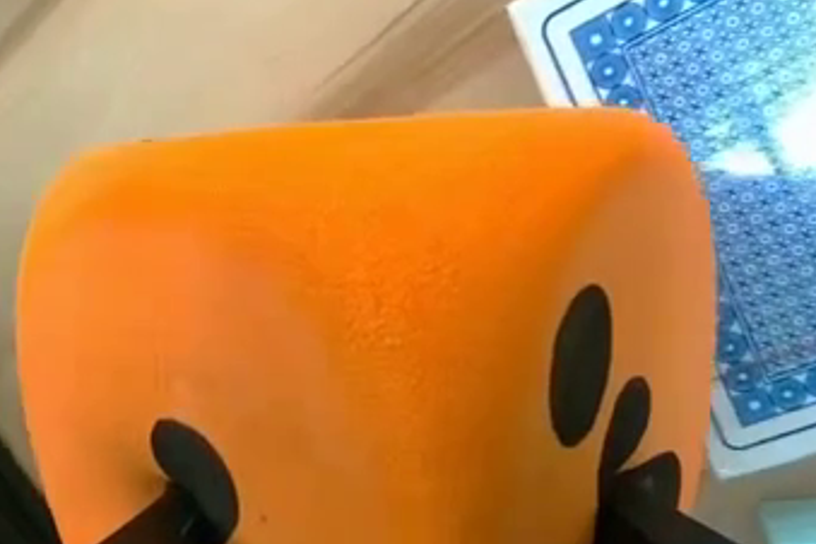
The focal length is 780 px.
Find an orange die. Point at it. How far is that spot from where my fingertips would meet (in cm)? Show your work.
Where the fingertips would meet: at (384, 507), depth ≈ 11.0 cm
Orange die: at (367, 388), depth ≈ 7.4 cm
Ahead = object depth − fingertip depth = 7.4 − 11.0 = -3.6 cm
Right of the fingertips ≈ -0.5 cm
Down from the fingertips ≈ -1.7 cm
Total distance = √(ahead² + right² + down²) = √((-3.6)² + (-0.5)² + (-1.7)²) = 4.0 cm
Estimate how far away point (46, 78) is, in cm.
18.1
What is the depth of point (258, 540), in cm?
8.6
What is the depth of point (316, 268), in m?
0.074
